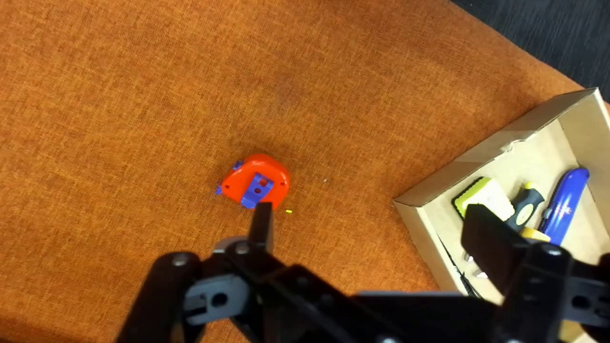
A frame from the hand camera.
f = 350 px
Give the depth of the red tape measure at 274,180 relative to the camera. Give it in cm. 33.1 cm
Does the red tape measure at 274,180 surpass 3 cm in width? Yes
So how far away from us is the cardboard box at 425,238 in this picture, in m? 0.363 m
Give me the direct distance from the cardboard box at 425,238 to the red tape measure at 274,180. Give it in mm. 169 mm
